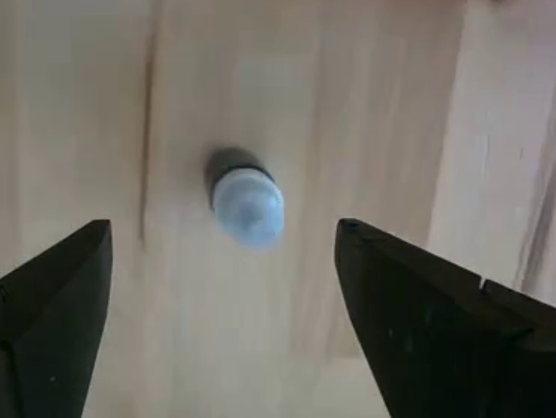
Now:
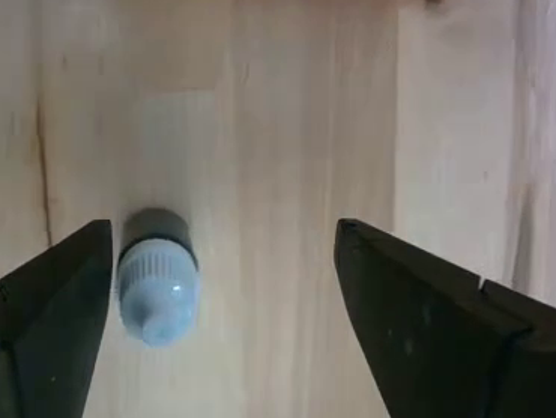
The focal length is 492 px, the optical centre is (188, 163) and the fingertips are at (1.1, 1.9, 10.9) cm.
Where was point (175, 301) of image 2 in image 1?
[272, 212]
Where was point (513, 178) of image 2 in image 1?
[543, 160]
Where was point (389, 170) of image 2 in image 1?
[440, 138]
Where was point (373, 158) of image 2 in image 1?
[427, 126]
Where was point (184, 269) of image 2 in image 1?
[274, 191]
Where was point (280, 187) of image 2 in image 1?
[344, 142]
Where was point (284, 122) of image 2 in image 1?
[356, 86]
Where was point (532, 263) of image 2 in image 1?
[550, 235]
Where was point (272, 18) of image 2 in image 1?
out of view
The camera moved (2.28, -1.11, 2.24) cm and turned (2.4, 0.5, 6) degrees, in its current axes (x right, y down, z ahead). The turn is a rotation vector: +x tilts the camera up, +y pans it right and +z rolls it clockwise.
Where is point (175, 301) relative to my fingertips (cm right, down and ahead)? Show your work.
Same point in image 1: (272, 212)
Lens distortion: small
Without the rotation = (272, 212) rotated by (-2.4, -0.5, -6) degrees = (274, 224)
Disparity in x = 274 - 175 = 99 px
Pixels from centre = 274 - 188 = 86 px
Depth = (focal length * move right - pixels from centre * move ahead) / disparity = (492 * 2.28 - 86 * 2.24) / 99 = (1121.76 - 192.64) / 99 = 929.12 / 99 = 9.4 cm
Right of the camera = (x - centre x) * depth / focal length = (175 - 188) * 9.4 / 492 = -0.2 cm
Down from the camera = (y - centre y) * depth / focal length = (301 - 163) * 9.4 / 492 = 2.6 cm
From the fingertips = (right, down, depth) - fingertips = (-0.2, 2.6, 9.4) - (1.1, 1.9, 10.9) = (-1.3, 0.7, -1.5) cm
Would closing now pinch that exact spot? yes
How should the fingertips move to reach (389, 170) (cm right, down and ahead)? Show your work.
Same point in image 1: (440, 138)
Lens distortion: small
Without the rotation = (440, 138) rotated by (-2.4, -0.5, -6) degrees = (431, 133)
Disparity in x = 431 - 389 = 42 px
Pixels from centre = 431 - 188 = 243 px
Depth = (focal length * move right - pixels from centre * move ahead) / disparity = (492 * 2.28 - 243 * 2.24) / 42 = (1121.76 - 544.32) / 42 = 577.44 / 42 = 13.7 cm
Right of the camera = (x - centre x) * depth / focal length = (389 - 188) * 13.7 / 492 = 5.6 cm
Down from the camera = (y - centre y) * depth / focal length = (170 - 163) * 13.7 / 492 = 0.2 cm
From the fingertips = (right, down, depth) - fingertips = (5.6, 0.2, 13.7) - (1.1, 1.9, 10.9) = (4.5, -1.7, 2.8) cm
Would closing now pinch that exact spot? no
